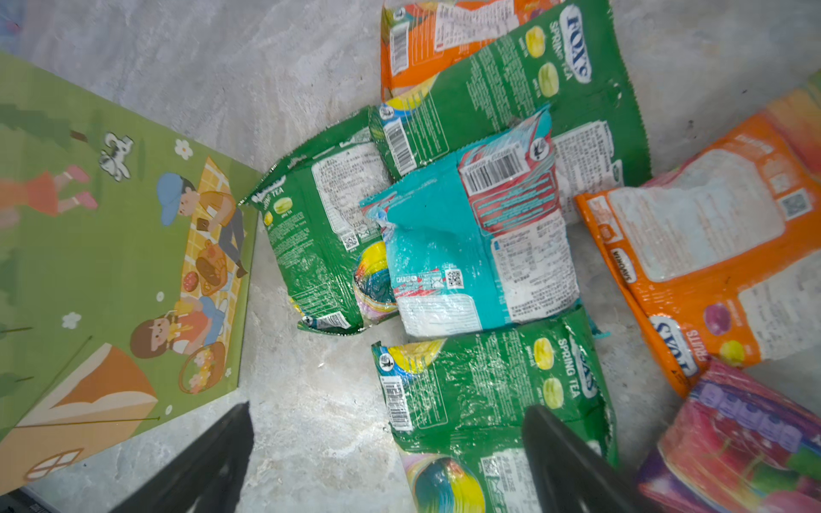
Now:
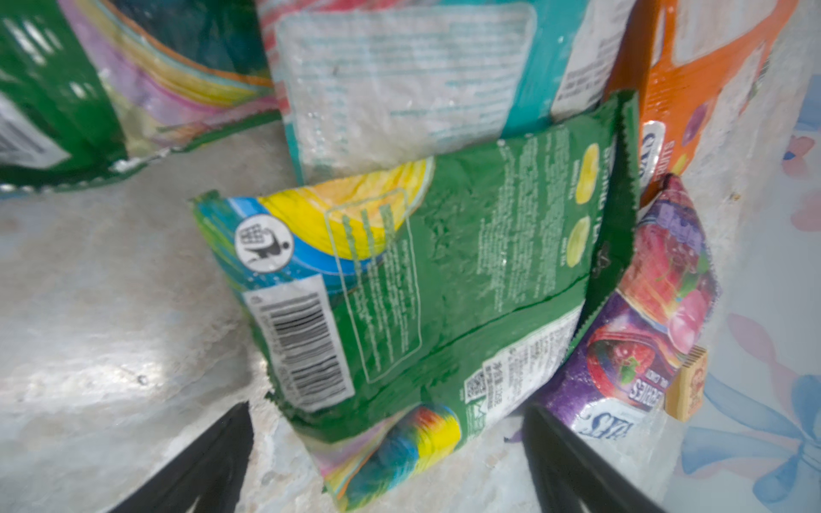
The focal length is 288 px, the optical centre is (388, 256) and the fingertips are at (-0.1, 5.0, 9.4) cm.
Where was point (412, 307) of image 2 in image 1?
[438, 400]
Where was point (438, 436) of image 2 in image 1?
[465, 487]
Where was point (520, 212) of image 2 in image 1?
[493, 367]
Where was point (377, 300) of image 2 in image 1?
[422, 391]
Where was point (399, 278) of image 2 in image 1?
[430, 384]
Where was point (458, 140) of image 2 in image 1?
[459, 332]
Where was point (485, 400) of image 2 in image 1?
[499, 481]
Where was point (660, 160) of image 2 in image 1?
[692, 344]
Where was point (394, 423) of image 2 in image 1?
[435, 459]
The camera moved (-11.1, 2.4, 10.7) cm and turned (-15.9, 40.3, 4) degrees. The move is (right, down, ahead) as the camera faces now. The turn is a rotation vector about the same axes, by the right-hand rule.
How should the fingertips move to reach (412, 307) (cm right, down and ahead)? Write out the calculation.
Same point in image 1: (438, 400)
Lens distortion: small
With the camera's turn undone = (438, 400) rotated by (15.9, -40.3, -4) degrees = (231, 323)
Shift in x = 231 − 412 = -181 px
Pixels from centre = 231 − 388 = -157 px
Depth = (focal length × move right − pixels from centre × move ahead) / shift = (288 × (-11.1) − (-157) × 10.7) / (-181) = (-3196.8 − (-1679.9)) / (-181) = -1516.9 / (-181) = 8.4 cm
Right of the camera = (x − centre x) × depth / focal length = (412 − 388) × 8.4 / 288 = 0.7 cm
Down from the camera = (y − centre y) × depth / focal length = (307 − 256) × 8.4 / 288 = 1.5 cm
Offset = (right, down, depth) − fingertips = (0.7, 1.5, 8.4) − (-0.1, 5.0, 9.4) = (0.8, -3.5, -1.0) cm
Would the fingertips close on that exact spot? no
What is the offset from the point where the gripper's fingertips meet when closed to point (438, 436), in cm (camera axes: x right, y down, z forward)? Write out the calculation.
Same point in image 1: (465, 487)
Lens distortion: small
With the camera's turn undone = (465, 487) rotated by (15.9, -40.3, -4) degrees = (267, 385)
Shift in x = 267 − 438 = -171 px
Pixels from centre = 267 − 388 = -121 px
Depth = (focal length × move right − pixels from centre × move ahead) / shift = (288 × (-11.1) − (-121) × 10.7) / (-171) = (-3196.8 − (-1294.7)) / (-171) = -1902.1 / (-171) = 11.1 cm
Right of the camera ≈ 2.0 cm
Down from the camera ≈ 6.5 cm
Offset = (right, down, depth) − fingertips = (2.0, 6.5, 11.1) − (-0.1, 5.0, 9.4) = (2.1, 1.5, 1.7) cm
Would the fingertips close on that exact spot? no
